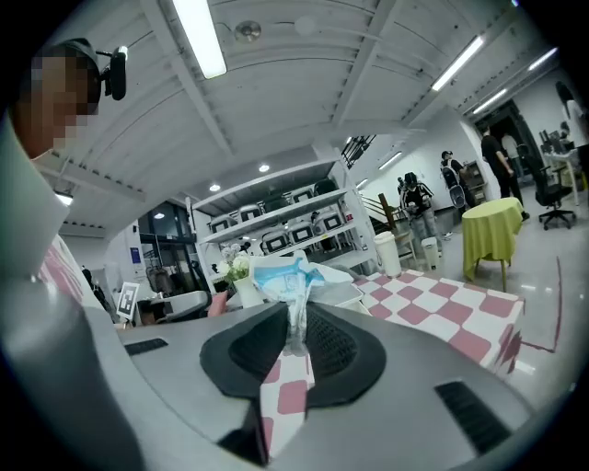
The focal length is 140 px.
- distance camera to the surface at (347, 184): 172 cm.
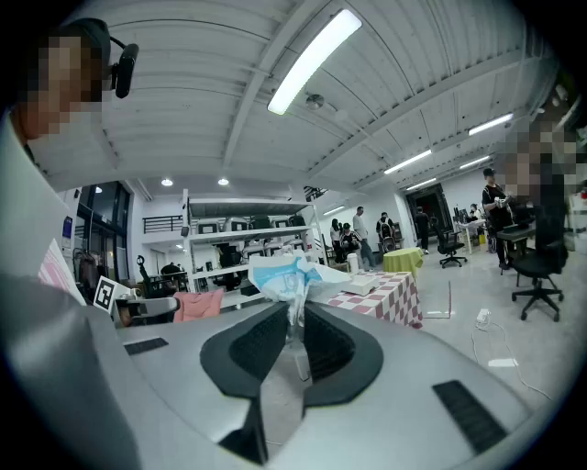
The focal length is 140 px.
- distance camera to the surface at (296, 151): 253 cm.
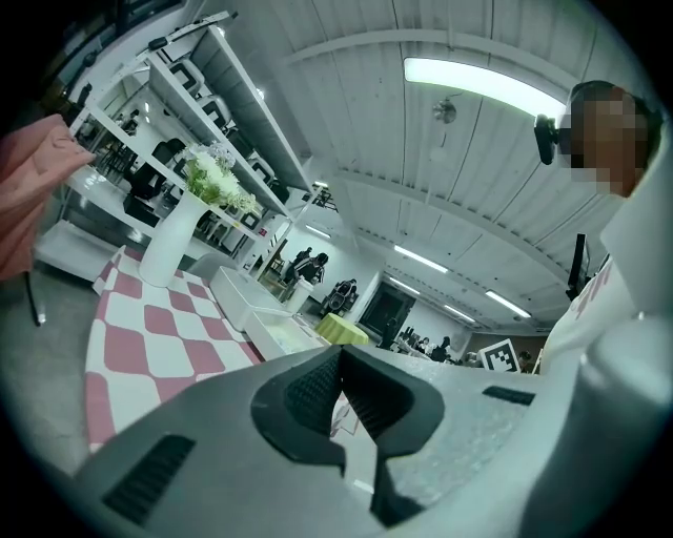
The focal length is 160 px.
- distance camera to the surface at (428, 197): 191 cm.
